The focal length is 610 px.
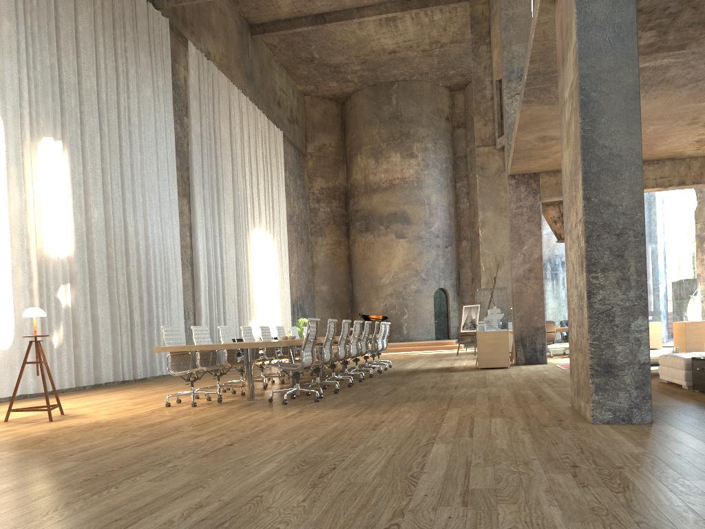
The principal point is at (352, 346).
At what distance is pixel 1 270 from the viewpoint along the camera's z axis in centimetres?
929

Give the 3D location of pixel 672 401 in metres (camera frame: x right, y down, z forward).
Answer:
(3.11, 0.53, 5.88)

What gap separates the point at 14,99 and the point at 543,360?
1051 cm

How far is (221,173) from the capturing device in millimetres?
17535

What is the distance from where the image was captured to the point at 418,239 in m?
26.2

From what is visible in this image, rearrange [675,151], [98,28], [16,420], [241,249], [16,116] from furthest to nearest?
[241,249]
[98,28]
[675,151]
[16,116]
[16,420]

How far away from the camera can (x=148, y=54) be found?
1381 centimetres

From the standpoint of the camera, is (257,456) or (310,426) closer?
(257,456)

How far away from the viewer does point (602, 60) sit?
15.3ft

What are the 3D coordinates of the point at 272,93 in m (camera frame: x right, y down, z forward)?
(-3.01, -9.56, 22.87)

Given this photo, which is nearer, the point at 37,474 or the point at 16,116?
the point at 37,474

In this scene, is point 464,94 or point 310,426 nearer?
point 310,426

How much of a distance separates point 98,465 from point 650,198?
28.8 metres

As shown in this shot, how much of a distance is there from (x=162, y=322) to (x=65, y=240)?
356 cm

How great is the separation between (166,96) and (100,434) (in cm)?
1147

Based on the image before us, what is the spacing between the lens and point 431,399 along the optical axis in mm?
7051

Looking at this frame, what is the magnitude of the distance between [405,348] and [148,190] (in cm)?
1268

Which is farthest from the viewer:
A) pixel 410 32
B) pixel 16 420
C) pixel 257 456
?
pixel 410 32

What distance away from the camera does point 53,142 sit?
414 inches

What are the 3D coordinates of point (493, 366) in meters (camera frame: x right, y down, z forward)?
(2.68, 0.38, 11.53)

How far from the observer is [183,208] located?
1549cm

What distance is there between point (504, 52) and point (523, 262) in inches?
167

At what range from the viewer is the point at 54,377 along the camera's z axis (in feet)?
33.8
